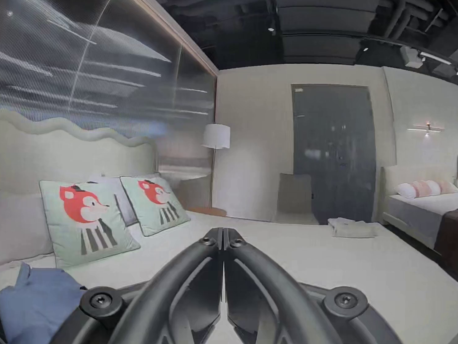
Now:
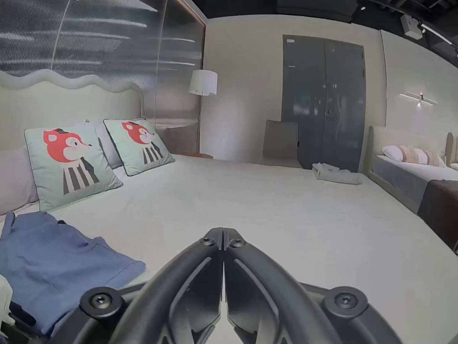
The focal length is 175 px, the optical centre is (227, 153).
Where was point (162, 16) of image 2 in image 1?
[176, 67]
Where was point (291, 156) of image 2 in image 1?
[305, 210]
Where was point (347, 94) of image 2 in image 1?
[357, 137]
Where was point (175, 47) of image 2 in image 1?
[189, 100]
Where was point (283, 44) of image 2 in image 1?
[292, 94]
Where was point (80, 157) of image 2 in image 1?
[98, 219]
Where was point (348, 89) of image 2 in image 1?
[357, 132]
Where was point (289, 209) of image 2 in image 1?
[308, 274]
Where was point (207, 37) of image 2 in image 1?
[219, 88]
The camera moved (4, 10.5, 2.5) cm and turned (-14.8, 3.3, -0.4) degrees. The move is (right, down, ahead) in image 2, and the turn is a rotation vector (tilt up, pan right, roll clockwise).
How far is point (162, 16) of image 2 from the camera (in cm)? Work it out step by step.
Same point in image 1: (176, 67)
Lens distortion: too large to triangulate
Depth: about 160.9 cm
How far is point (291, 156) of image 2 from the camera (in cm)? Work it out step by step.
Same point in image 1: (305, 210)
Lens distortion: too large to triangulate
Depth: about 182.1 cm
